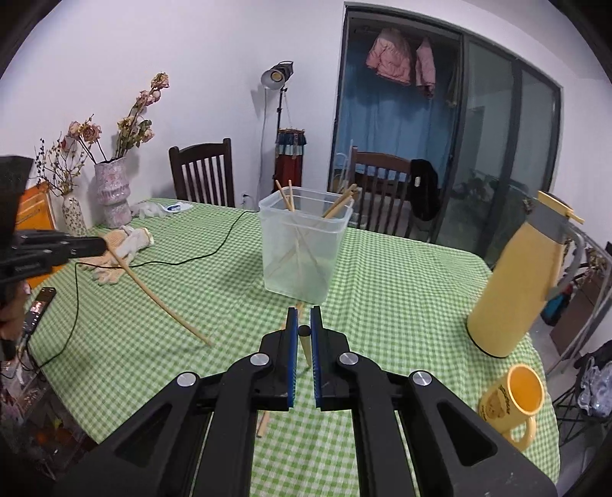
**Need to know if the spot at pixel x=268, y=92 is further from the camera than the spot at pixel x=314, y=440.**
Yes.

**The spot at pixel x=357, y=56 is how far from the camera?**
206.5 cm.

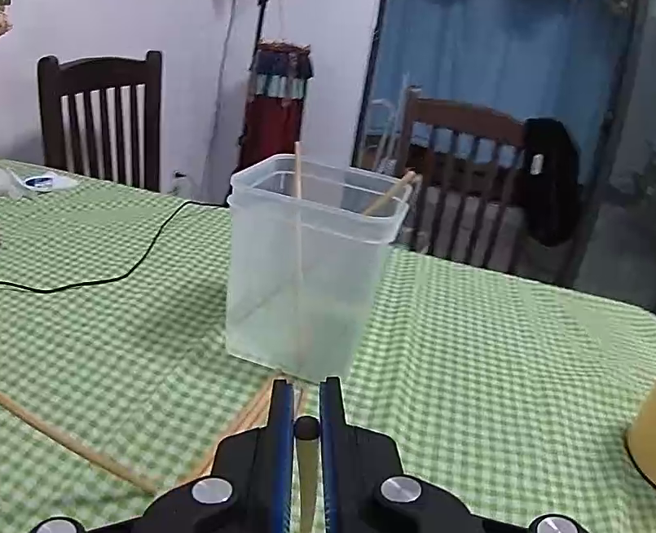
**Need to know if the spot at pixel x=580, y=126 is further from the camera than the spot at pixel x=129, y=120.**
Yes.

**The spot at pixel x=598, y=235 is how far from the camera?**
213.5 cm.

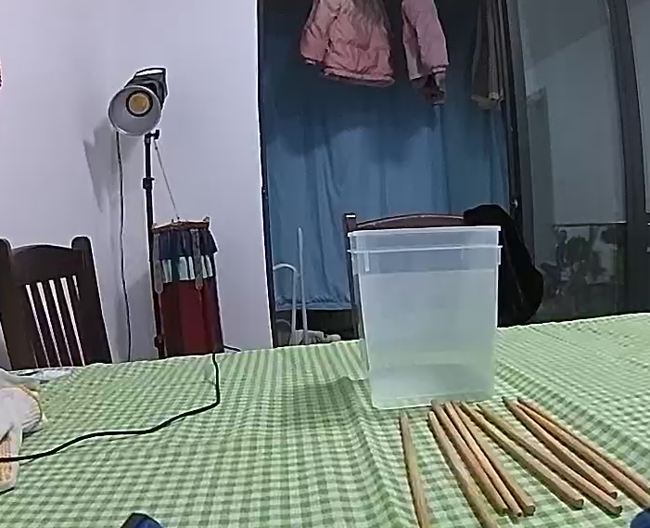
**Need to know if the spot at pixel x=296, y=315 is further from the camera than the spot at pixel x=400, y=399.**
Yes.

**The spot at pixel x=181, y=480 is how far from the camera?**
40.0 cm.

